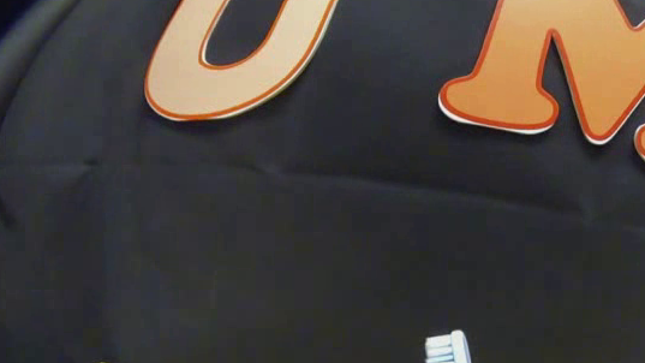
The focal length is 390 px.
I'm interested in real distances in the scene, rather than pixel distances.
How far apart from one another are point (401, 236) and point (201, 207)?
0.262 m

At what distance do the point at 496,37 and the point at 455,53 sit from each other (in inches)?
2.06

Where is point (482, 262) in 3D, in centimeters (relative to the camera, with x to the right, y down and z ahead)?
(17.8, 10.2, 39.4)

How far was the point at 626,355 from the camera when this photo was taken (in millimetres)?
318

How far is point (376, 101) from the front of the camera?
0.446 metres

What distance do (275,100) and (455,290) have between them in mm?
340

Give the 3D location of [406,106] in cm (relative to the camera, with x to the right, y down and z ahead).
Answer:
(8.9, -10.0, 43.6)

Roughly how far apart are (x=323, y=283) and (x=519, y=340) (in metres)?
0.249

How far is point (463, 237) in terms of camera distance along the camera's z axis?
0.404 meters

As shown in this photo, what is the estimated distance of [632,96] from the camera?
1.124 ft

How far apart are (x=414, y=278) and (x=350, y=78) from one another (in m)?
0.281

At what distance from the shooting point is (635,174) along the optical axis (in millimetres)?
338

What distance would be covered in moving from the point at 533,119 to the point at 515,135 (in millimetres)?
29

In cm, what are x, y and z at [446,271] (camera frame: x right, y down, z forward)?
(13.8, 11.4, 40.4)

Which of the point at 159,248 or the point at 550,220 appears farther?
the point at 159,248

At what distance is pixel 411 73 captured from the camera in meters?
0.438

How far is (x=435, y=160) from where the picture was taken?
42.2 centimetres

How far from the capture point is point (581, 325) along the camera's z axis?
341 millimetres

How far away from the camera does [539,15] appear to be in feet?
1.267
